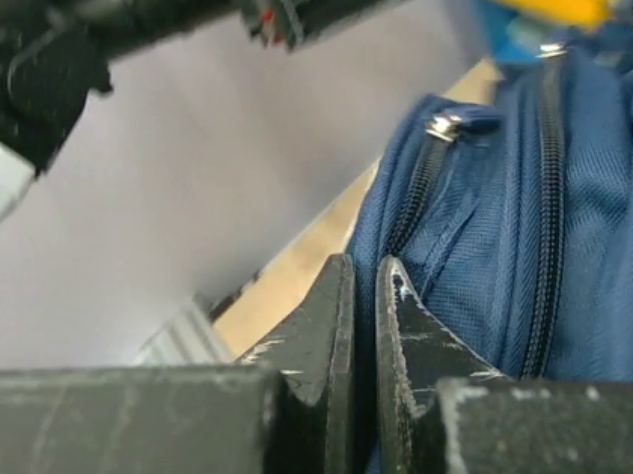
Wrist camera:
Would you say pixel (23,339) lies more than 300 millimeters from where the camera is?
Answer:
yes
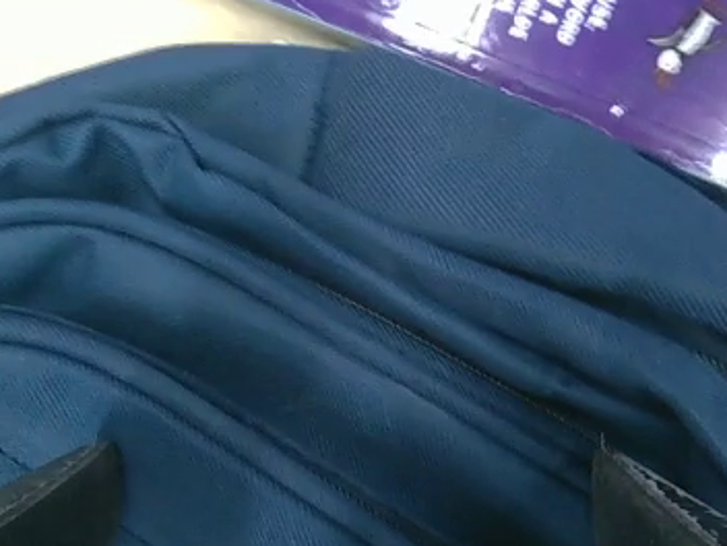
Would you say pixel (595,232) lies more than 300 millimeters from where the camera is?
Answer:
no
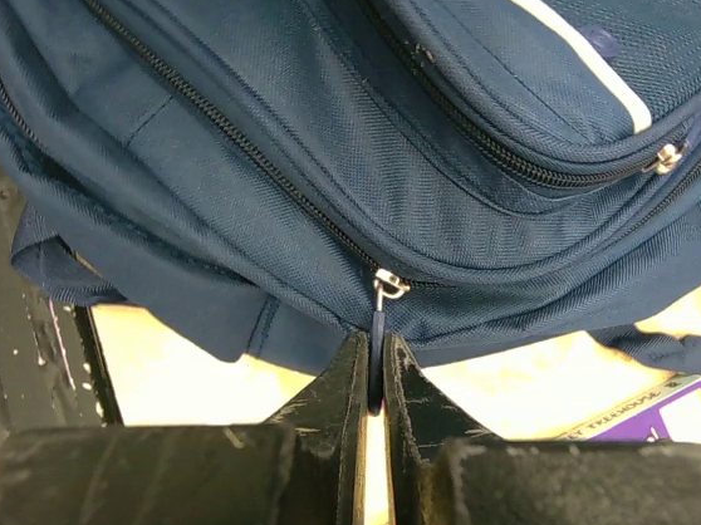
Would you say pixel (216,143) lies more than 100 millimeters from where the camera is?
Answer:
yes
